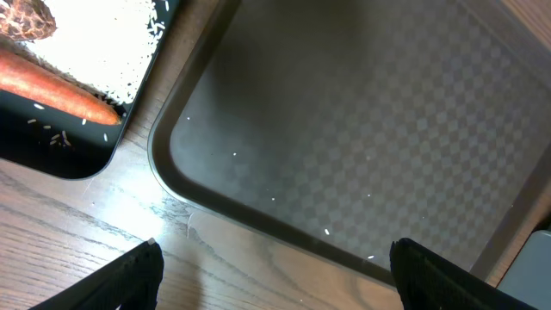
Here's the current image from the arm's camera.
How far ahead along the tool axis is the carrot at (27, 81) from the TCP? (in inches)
Depth-wise, along the approach, the carrot at (27, 81) lies in front of the fingers by 4.5 in.

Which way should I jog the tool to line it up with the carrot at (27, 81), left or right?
Horizontally, the carrot at (27, 81) is offset from the gripper to the left.

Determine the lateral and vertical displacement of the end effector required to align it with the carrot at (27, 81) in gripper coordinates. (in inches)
To center the carrot at (27, 81) on the tool axis, the gripper moves 6.4 in to the left and 1.4 in up.

